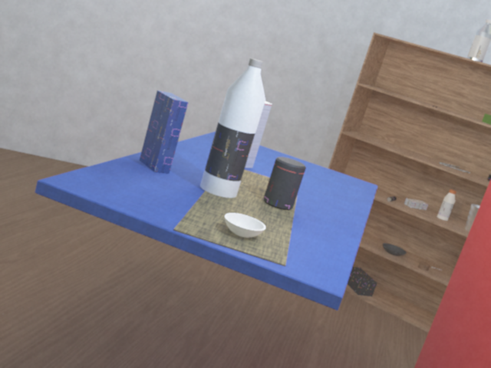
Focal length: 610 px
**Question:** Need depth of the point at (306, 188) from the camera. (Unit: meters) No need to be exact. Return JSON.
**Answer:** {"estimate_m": 1.7}

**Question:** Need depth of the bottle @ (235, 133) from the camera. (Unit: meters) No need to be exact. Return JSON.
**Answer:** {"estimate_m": 1.3}

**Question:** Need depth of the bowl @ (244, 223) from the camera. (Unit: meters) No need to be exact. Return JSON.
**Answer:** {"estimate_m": 1.2}

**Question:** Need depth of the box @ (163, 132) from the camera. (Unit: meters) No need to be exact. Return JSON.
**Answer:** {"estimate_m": 1.4}

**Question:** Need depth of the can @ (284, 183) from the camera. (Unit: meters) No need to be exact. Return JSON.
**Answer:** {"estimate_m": 1.4}

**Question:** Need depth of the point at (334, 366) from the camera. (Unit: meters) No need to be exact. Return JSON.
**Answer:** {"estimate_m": 2.2}

